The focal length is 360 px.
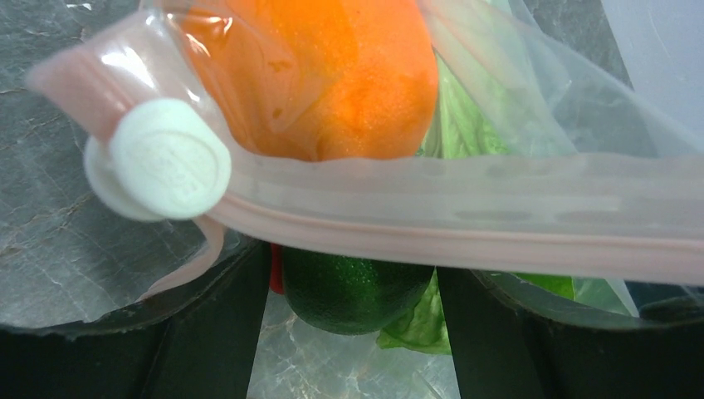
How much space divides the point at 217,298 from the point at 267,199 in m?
0.028

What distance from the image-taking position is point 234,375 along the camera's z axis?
0.103 m

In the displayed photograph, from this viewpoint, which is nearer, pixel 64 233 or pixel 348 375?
pixel 64 233

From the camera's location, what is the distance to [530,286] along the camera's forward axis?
94 millimetres

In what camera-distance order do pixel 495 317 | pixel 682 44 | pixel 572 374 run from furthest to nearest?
pixel 682 44 → pixel 495 317 → pixel 572 374

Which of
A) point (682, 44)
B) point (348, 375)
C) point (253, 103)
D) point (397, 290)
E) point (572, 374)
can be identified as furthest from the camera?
point (682, 44)

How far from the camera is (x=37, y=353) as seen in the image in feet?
0.143

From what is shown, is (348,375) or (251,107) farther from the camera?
(348,375)

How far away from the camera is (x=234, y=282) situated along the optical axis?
0.334 ft

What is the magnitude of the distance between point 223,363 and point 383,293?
56 millimetres

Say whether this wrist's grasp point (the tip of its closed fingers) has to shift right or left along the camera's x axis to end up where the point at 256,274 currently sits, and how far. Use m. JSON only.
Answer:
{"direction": "left", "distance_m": 0.033}

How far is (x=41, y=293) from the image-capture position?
0.137 meters

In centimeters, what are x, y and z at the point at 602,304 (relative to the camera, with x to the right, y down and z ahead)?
(23.6, 10.0, 34.3)

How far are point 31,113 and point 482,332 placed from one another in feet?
0.615

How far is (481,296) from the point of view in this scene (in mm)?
95

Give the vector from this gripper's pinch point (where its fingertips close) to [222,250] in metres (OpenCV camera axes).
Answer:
(-0.063, 0.005, 0.023)

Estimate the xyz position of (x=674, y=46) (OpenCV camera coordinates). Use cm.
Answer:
(46.0, -22.3, 51.7)

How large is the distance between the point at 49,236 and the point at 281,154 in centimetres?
10.8

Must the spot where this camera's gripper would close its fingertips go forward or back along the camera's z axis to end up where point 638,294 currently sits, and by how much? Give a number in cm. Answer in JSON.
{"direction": "forward", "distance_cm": 20.4}

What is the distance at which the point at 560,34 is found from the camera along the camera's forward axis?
0.432 m

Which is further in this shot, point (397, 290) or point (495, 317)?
point (397, 290)

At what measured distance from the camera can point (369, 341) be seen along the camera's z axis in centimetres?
21.0

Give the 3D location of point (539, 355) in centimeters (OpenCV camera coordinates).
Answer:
(3.3, 2.8, 6.5)

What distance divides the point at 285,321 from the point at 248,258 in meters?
0.081

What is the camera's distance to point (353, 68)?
111 mm

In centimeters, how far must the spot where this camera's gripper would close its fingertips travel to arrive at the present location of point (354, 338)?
8.2

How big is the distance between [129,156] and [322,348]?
0.484 feet
